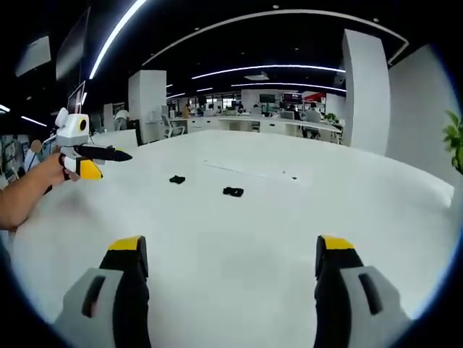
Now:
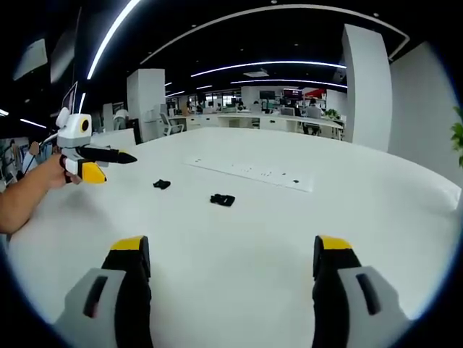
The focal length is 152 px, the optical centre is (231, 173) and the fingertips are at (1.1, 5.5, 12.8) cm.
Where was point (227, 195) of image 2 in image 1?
[237, 188]
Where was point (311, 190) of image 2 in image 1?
[311, 188]
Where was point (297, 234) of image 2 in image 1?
[300, 231]
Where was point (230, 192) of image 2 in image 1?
[239, 186]
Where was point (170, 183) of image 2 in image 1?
[184, 179]
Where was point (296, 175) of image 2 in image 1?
[297, 174]
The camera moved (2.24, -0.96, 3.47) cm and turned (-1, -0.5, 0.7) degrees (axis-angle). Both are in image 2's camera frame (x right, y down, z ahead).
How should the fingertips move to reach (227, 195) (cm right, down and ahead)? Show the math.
Same point in image 1: (237, 188)
Lens distortion: too large to triangulate
Estimated depth ~ 21.3 cm
Right of the camera = (x - centre x) * depth / focal length = (227 - 231) * 21.3 / 152 = -0.6 cm
Down from the camera = (y - centre y) * depth / focal length = (195 - 173) * 21.3 / 152 = 3.1 cm
From the fingertips = (right, down, depth) - fingertips = (-0.6, 3.1, 21.3) - (1.1, 5.5, 12.8) = (-1.7, -2.4, 8.5) cm
Is that point where the fingertips would close? no
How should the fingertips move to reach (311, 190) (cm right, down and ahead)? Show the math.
Same point in image 1: (311, 188)
Lens distortion: small
Without the rotation = (311, 188) rotated by (1, 0.5, -0.7) degrees = (313, 184)
Shift in y = 184 - 190 = -6 px, too small to triangulate
Estimated depth ~ 22.1 cm
Right of the camera ~ 13.0 cm
Down from the camera ~ 2.8 cm
From the fingertips = (right, down, depth) - fingertips = (13.0, 2.8, 22.1) - (1.1, 5.5, 12.8) = (11.9, -2.7, 9.3) cm
Is that point where the fingertips would close? no
